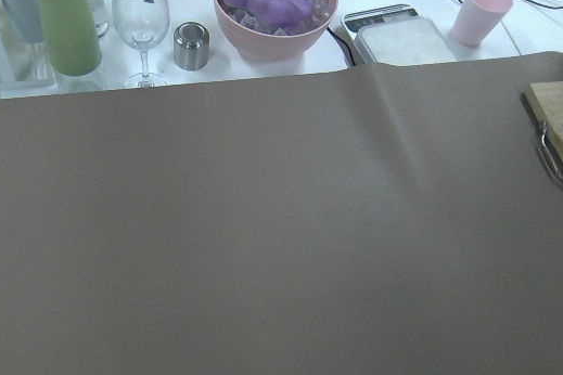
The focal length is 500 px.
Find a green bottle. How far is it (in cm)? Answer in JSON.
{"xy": [65, 10], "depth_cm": 60.4}
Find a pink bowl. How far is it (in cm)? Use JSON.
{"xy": [260, 47], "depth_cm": 75.1}
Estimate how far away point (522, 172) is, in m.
0.65
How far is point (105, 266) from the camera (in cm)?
55.6
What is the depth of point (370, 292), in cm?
56.5
